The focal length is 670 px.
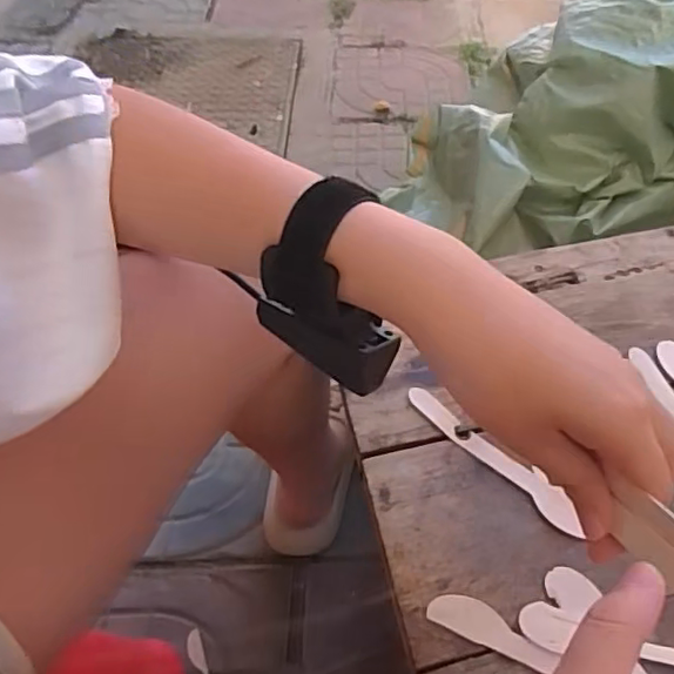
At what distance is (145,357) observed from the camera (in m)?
0.460

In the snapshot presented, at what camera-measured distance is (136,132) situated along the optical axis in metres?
0.312

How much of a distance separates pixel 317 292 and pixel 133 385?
21.4cm

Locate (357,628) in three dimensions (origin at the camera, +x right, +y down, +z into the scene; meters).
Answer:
(0.025, 0.332, 0.756)

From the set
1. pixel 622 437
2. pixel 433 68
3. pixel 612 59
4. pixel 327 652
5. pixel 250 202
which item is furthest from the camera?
pixel 433 68

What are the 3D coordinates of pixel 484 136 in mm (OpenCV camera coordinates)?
(149, -200, 667)

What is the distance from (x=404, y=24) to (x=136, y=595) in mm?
1475

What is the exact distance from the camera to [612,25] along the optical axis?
2.106ft

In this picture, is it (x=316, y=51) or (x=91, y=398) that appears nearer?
(x=91, y=398)

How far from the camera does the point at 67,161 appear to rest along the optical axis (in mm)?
304

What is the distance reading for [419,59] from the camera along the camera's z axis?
159.8cm

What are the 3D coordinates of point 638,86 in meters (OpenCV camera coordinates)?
(0.284, -0.236, 0.610)

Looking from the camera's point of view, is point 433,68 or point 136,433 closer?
point 136,433

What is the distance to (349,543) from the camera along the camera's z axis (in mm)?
820

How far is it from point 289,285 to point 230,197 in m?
0.055

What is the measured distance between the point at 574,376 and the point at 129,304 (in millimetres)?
290

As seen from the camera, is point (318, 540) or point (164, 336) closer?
point (164, 336)

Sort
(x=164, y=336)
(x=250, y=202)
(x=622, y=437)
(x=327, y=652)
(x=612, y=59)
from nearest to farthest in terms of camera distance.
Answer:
(x=622, y=437), (x=250, y=202), (x=164, y=336), (x=612, y=59), (x=327, y=652)

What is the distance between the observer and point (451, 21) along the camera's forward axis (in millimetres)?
1766

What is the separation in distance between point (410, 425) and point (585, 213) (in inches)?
13.39

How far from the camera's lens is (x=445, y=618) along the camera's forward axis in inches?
14.20

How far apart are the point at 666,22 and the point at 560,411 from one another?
1.782 ft

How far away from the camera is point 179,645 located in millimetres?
751
